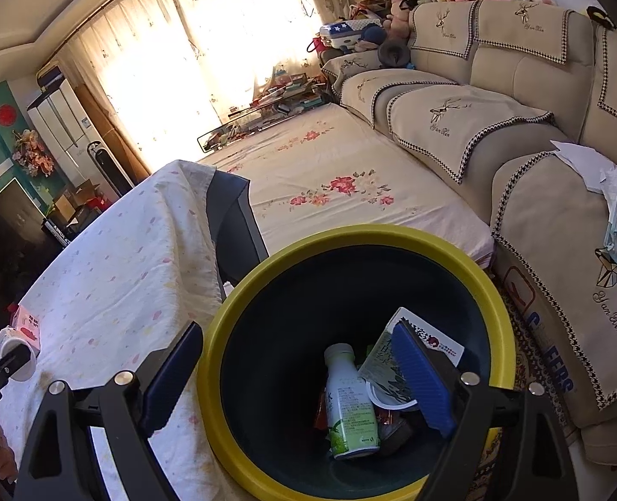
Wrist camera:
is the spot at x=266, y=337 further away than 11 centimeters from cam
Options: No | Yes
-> Yes
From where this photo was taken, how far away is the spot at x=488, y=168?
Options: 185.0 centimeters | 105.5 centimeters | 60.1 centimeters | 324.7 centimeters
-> 60.1 centimeters
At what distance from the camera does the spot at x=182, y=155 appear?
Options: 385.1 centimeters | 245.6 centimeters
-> 245.6 centimeters
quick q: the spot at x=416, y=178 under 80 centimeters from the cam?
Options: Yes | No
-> No
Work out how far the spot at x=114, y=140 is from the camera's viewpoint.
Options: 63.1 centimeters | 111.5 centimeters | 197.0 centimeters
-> 197.0 centimeters
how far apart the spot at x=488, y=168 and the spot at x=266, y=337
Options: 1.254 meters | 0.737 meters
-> 0.737 meters
